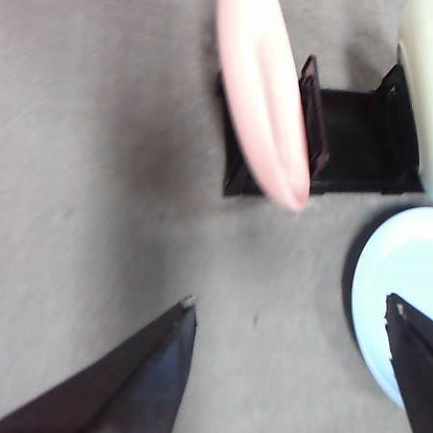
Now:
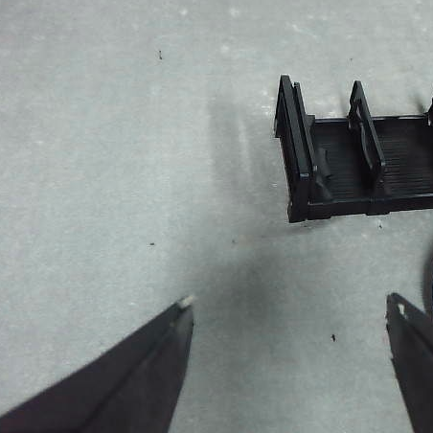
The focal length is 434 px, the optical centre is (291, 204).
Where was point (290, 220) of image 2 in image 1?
[224, 195]
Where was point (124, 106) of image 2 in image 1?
[35, 32]
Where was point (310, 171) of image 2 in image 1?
hidden
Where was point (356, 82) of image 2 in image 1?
[311, 56]
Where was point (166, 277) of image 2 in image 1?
[84, 250]
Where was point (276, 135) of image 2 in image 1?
[217, 94]
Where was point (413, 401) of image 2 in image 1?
on the gripper
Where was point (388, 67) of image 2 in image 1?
[342, 27]
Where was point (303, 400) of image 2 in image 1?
[220, 380]
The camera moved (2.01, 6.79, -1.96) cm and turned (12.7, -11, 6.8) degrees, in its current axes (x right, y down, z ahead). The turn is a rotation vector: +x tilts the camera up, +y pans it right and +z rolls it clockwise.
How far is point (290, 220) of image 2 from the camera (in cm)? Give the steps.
Match in image 1: (224, 195)
Lens distortion: small
Corrected for the turn = (224, 195) rotated by (-12.7, 11, -6.8) degrees = (313, 295)
Shift in y = 295 - 220 = 75 px
Pixels from centre = 295 - 204 = 91 px
Depth = (focal length * move down - pixels from centre * move ahead) / shift = (434 * 6.79 - 91 * (-1.96)) / 75 = (2946.86 - (-178.36)) / 75 = 3125.22 / 75 = 41.7 cm
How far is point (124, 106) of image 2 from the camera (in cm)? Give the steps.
Match in image 1: (35, 32)
Lens distortion: small
Corrected for the turn = (35, 32) rotated by (-12.7, 11, -6.8) degrees = (136, 168)
Shift in y = 168 - 106 = 62 px
Pixels from centre = 168 - 204 = -36 px
Depth = (focal length * move down - pixels from centre * move ahead) / shift = (434 * 6.79 - (-36) * (-1.96)) / 62 = (2946.86 - 70.56) / 62 = 2876.3 / 62 = 46.4 cm
